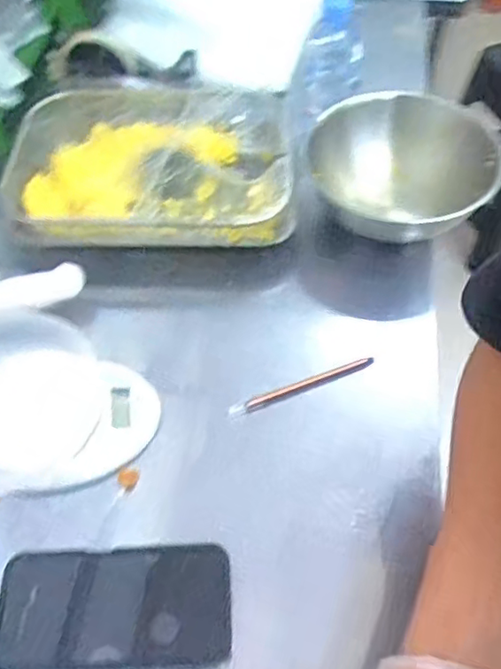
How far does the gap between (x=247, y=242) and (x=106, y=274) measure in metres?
0.163

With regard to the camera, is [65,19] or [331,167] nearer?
[331,167]

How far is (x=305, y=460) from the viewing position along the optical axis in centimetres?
51.5

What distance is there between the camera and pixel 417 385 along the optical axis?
55.7 centimetres

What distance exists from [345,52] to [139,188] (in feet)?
0.887

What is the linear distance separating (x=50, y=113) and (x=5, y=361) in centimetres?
30.9

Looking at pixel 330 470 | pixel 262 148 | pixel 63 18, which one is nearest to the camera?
pixel 330 470

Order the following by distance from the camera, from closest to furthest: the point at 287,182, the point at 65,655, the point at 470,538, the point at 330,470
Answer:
the point at 470,538 < the point at 65,655 < the point at 330,470 < the point at 287,182

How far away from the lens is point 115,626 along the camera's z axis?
0.437m

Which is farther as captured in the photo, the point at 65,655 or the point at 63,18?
the point at 63,18

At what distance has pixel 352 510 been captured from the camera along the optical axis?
49.4cm

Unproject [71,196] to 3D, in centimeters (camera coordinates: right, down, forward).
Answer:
(-19.1, -14.7, 65.5)

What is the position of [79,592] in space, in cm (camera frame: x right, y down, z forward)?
(-12.6, 18.9, 45.2)

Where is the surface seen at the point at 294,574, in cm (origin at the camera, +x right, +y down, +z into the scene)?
(3.4, 18.4, 47.6)

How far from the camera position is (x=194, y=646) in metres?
0.434

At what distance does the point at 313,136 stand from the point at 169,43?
39.7cm

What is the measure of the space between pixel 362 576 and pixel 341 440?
10.7cm

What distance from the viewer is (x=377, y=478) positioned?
0.504 meters

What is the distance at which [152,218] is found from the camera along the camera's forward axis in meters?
0.592

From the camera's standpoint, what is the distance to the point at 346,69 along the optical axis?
693 millimetres

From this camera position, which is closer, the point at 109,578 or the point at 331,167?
the point at 109,578

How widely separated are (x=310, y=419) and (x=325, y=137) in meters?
0.299

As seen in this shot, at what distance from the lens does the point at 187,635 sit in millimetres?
436
